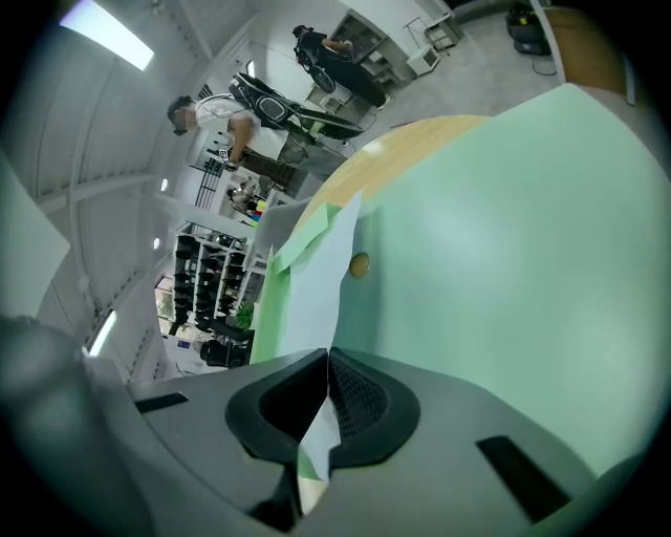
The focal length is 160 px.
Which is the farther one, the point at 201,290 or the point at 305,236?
the point at 201,290

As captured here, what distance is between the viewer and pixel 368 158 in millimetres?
216

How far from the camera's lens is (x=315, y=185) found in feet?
8.447

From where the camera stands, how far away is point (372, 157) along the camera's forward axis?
0.677ft

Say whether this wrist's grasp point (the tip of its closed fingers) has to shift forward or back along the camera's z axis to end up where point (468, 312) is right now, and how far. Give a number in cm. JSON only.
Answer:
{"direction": "back", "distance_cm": 2.0}

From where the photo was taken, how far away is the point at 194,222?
6.810 feet

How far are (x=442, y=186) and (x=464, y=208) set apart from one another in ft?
0.100

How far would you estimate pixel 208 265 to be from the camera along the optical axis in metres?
2.097

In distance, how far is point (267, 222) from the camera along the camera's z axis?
0.807m

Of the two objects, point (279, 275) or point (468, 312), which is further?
point (279, 275)

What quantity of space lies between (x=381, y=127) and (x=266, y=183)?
276.3 centimetres

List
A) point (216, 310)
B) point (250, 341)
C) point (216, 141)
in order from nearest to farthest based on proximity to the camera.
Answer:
point (250, 341) < point (216, 310) < point (216, 141)

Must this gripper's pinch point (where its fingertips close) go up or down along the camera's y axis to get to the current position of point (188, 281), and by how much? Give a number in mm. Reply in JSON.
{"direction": "down", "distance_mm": 151}

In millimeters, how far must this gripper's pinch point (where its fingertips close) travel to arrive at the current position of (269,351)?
254

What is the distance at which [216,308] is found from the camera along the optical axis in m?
2.521

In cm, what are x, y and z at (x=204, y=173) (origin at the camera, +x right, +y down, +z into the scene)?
(-568.4, -429.0, 524.3)

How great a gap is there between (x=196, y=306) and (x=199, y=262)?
3.085 ft

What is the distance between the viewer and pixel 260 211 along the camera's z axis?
140.4 centimetres

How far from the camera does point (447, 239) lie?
0.343 feet

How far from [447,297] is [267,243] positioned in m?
0.880

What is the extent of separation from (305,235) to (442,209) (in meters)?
0.182

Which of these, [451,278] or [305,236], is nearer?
[451,278]

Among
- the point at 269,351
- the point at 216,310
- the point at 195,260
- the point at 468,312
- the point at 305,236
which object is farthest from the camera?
the point at 216,310

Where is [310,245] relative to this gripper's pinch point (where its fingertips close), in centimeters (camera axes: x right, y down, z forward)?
(-2.7, -9.0, 13.4)

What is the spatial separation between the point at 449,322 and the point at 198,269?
2965mm

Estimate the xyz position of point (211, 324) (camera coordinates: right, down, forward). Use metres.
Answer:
(-1.399, 0.630, 1.507)

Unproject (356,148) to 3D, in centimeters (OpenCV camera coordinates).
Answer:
(34.1, -171.8, 190.2)
